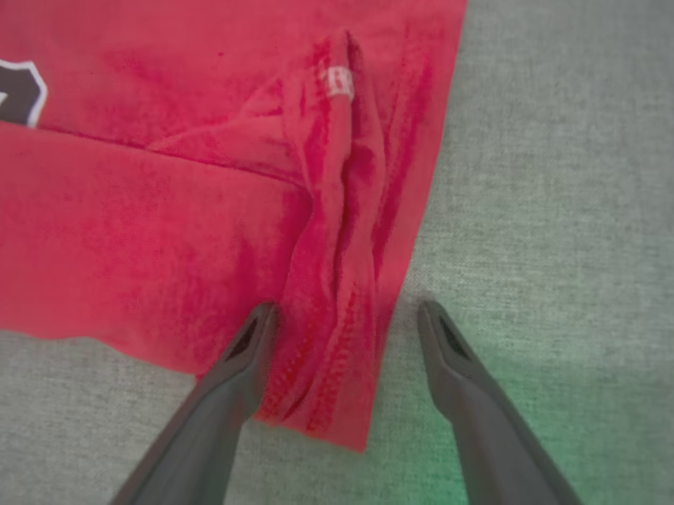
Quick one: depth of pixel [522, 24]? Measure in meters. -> 0.119 m
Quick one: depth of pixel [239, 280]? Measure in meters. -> 0.102 m
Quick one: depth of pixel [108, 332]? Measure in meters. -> 0.105 m
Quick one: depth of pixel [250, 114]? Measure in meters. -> 0.108 m
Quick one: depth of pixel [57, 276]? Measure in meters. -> 0.108 m
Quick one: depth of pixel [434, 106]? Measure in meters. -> 0.108 m
